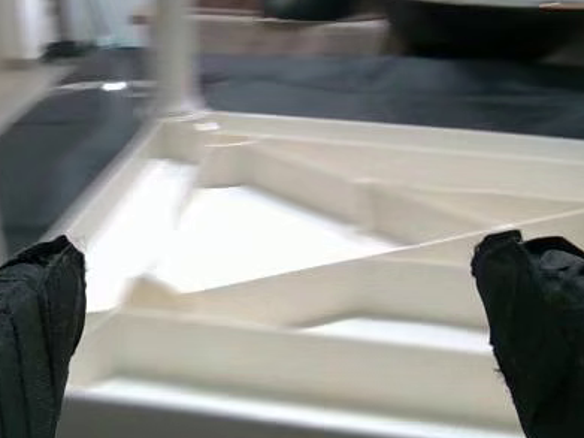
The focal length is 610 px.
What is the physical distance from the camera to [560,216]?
37.0 cm

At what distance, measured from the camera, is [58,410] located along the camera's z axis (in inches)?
3.49

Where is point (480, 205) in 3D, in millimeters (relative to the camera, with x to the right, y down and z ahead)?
(116, -9, 388)

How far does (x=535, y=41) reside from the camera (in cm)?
89.4

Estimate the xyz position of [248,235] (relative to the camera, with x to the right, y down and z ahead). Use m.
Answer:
(-0.027, 0.010, 0.376)

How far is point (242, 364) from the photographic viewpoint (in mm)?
231

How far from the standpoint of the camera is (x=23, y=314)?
75mm

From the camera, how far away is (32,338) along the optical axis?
77 millimetres

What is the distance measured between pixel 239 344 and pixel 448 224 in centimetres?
18.1

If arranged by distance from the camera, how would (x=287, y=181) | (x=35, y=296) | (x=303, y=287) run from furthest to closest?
(x=287, y=181), (x=303, y=287), (x=35, y=296)

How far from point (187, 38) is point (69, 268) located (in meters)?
0.406

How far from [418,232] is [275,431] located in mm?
201

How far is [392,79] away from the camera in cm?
80.2

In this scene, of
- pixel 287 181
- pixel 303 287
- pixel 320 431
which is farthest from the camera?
pixel 287 181

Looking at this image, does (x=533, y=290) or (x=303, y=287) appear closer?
(x=533, y=290)

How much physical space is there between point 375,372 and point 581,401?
0.152m

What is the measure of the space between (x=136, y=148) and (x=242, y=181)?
3.26 inches

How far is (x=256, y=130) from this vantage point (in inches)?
19.06

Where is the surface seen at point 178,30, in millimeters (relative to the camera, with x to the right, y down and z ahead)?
(-88, -147, 459)

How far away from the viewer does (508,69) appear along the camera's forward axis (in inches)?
34.06

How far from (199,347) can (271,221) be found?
0.563ft

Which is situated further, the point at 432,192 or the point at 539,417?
the point at 432,192

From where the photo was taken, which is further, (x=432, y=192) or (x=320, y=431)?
(x=432, y=192)
